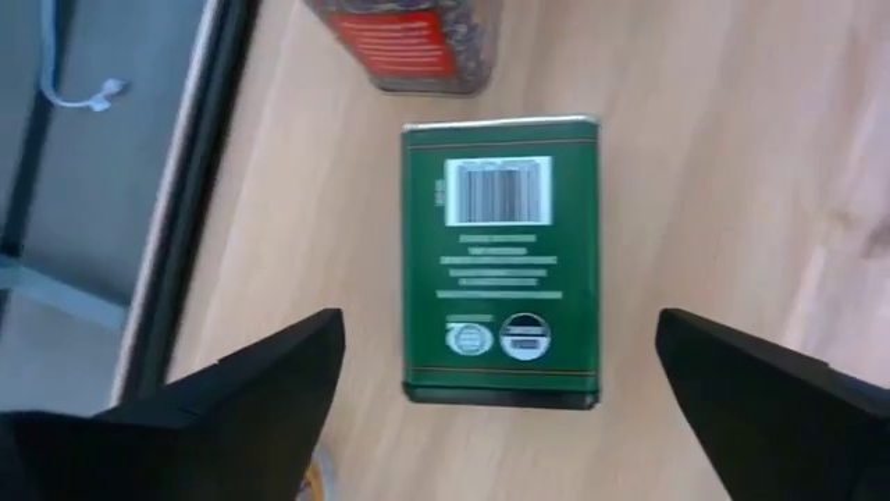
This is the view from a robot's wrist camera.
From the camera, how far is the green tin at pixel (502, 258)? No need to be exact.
0.12 m

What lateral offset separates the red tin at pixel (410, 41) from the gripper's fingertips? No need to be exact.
0.02 m to the left

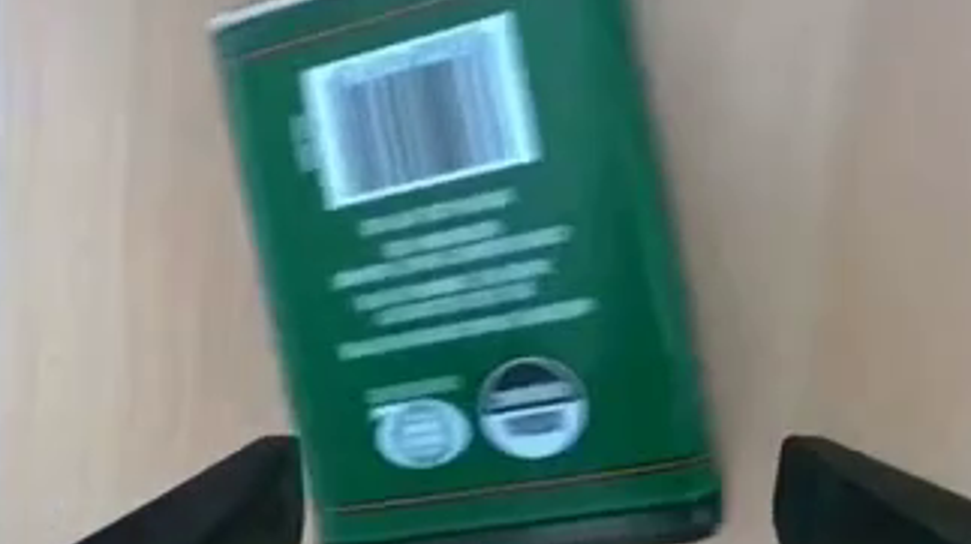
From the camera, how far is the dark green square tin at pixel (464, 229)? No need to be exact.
0.13 m

